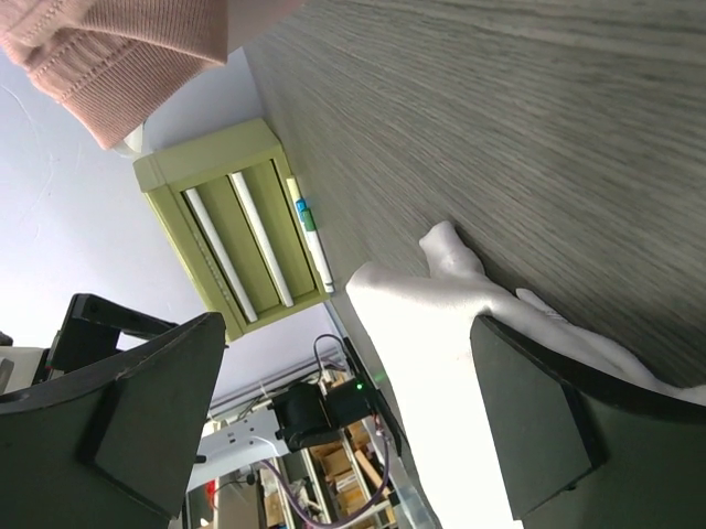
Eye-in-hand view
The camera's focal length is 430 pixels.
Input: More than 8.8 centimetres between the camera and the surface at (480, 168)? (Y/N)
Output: Y.
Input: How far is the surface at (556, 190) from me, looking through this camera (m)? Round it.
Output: Somewhere near 0.11 metres.
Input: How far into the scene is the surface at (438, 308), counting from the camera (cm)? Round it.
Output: About 15 centimetres from the camera.
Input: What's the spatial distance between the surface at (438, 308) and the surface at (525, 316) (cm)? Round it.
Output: roughly 4 centimetres
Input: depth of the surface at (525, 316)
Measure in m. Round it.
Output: Roughly 0.13 metres.
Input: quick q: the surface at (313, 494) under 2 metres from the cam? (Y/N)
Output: N.
